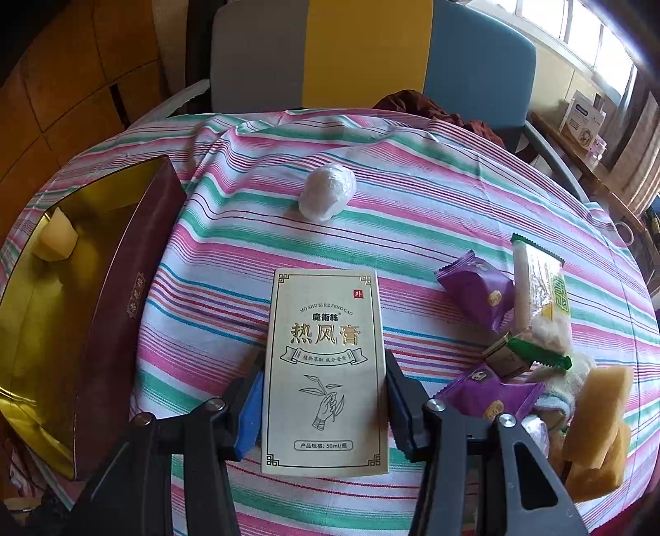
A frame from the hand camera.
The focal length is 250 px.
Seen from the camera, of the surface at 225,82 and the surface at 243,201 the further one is the surface at 225,82.
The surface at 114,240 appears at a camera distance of 20.2 cm.
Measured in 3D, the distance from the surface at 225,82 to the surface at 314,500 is 108.5 cm.
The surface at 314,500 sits 10.8 cm from the camera.
